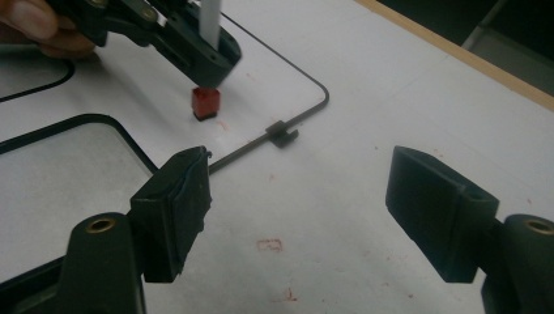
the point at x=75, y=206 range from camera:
15.0 centimetres
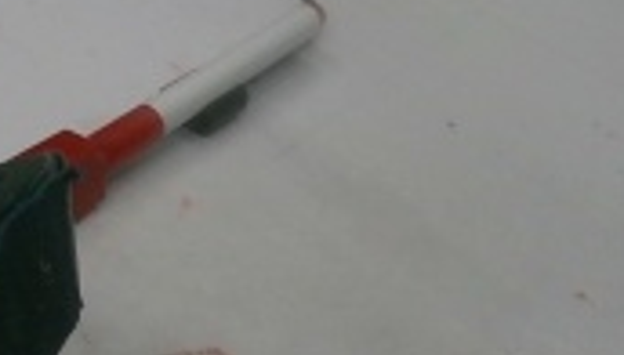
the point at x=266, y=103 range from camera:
23.1 centimetres
